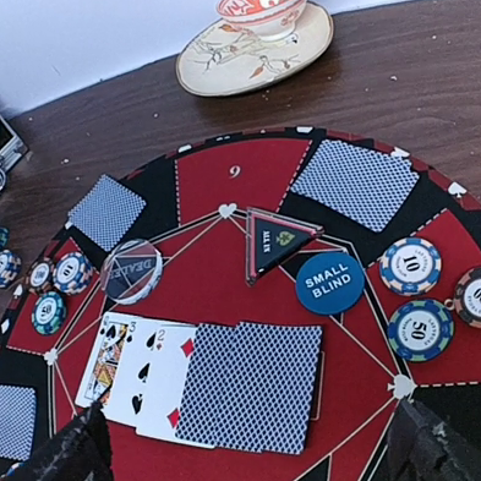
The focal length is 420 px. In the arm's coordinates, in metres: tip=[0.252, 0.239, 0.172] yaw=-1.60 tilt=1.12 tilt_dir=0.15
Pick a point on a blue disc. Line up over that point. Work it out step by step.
Blue disc: pixel (331, 282)
Spot straight below the gripper: (349, 459)
Error right in the image: about 0.000 m
Error up in the image: about 0.120 m
Image right, in the arm's axes = (cos(yaw), sin(yaw)) = (cos(-1.60), sin(-1.60)) = (-0.029, -1.000)
Image up, in the arm's axes = (-sin(yaw), cos(yaw)) = (1.000, -0.029)
Move = error right * image right + error up * image up = 0.000 * (-0.029, -1.000) + 0.120 * (1.000, -0.029) = (0.120, -0.003) m
New position = tip + move = (0.252, 0.239) + (0.120, -0.003) = (0.372, 0.236) m
Distance to move = sqrt(0.120^2 + (-0.003)^2) = 0.120 m
Lined up before moving (within 0.02 m)? 0.120 >= 0.02, so no
